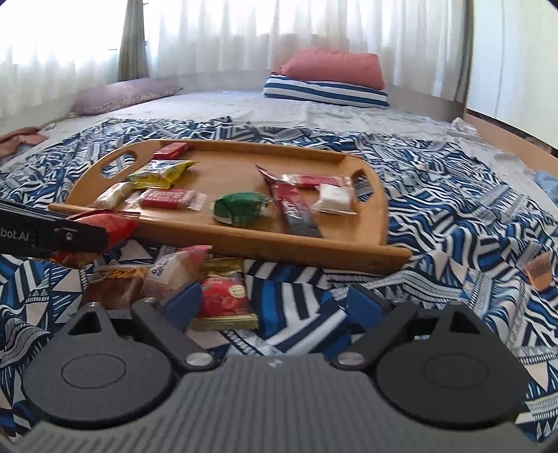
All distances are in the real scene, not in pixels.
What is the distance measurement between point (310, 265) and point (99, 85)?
70.46 inches

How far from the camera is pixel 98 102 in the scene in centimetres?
104.6

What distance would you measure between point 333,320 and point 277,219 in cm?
12.3

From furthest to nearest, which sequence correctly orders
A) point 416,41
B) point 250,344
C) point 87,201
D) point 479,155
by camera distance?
1. point 416,41
2. point 479,155
3. point 87,201
4. point 250,344

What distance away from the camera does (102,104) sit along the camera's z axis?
3.413 ft

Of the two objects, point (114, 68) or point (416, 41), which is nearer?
point (416, 41)

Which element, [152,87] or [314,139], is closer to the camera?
[314,139]

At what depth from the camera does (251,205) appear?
0.23m

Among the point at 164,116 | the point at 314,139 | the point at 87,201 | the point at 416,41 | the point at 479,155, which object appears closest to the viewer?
the point at 87,201

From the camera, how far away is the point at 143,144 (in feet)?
1.26

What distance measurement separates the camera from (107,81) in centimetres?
127.8

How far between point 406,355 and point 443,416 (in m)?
0.02

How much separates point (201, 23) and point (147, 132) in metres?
1.40

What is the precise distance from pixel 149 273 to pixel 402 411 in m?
0.16

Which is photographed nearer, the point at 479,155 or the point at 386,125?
the point at 479,155

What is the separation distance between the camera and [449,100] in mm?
1333

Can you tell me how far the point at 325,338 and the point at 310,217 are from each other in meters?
0.12

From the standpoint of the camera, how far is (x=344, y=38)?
130.7cm

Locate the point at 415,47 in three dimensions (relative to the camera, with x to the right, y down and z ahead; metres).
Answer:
(0.888, -1.120, 1.204)

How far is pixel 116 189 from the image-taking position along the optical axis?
260 millimetres

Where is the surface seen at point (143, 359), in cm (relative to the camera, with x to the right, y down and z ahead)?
(-3.3, 3.4, 5.2)

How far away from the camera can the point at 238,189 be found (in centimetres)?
30.6

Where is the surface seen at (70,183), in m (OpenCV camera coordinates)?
(-0.305, -0.058, 0.293)
